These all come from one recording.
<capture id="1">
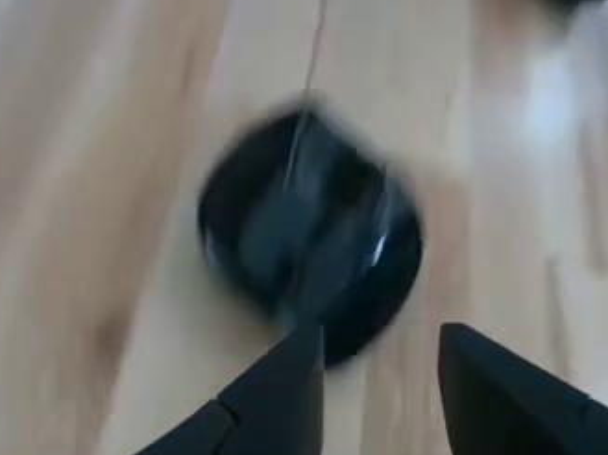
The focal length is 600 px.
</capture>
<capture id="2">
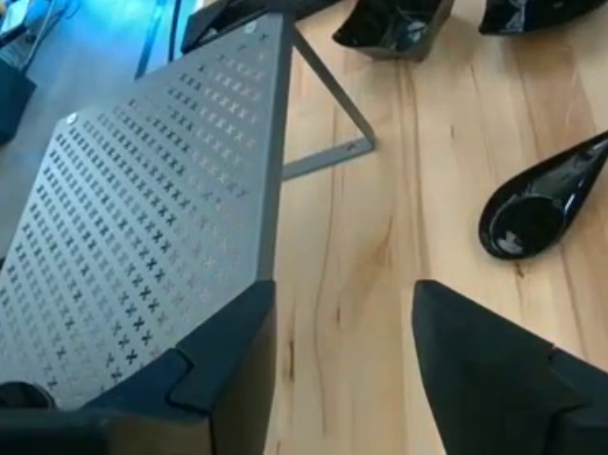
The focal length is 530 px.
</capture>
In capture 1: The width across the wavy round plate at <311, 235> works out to 83 mm.
